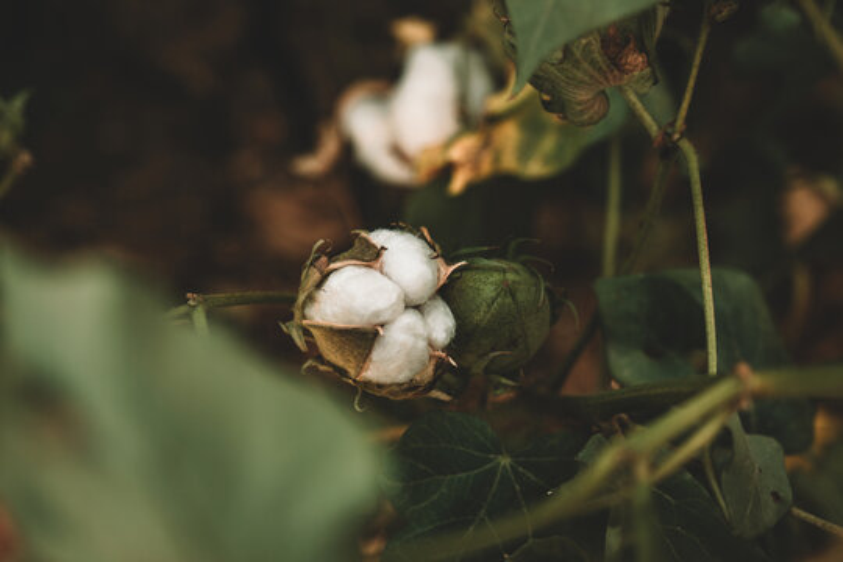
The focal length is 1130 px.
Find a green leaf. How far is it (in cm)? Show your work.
Location: (679, 339)
Edge pixels: (597, 283), (812, 406)
Size in the image = sqrt((812 - 597)^2 + (406 - 283)^2) = 248 px
Actual size ≈ 7.7 cm
Distance = focal length * actual size / size in the image = 1130 * 7.7 / 248 = 35.1 cm
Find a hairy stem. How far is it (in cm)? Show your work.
Location: (698, 217)
Edge pixels: (629, 89), (714, 373)
Size in the image = sqrt((714 - 629)^2 + (373 - 89)^2) = 296 px
Actual size ≈ 8.1 cm
Distance = focal length * actual size / size in the image = 1130 * 8.1 / 296 = 30.9 cm
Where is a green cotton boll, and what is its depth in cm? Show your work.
Location: (497, 314)
Edge pixels: (495, 259), (498, 373)
Size in the image = sqrt((498 - 495)^2 + (373 - 259)^2) = 114 px
Actual size ≈ 3.0 cm
Distance = focal length * actual size / size in the image = 1130 * 3.0 / 114 = 29.7 cm
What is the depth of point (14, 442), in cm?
20.7
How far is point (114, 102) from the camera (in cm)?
52.9
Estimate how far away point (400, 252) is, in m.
0.285
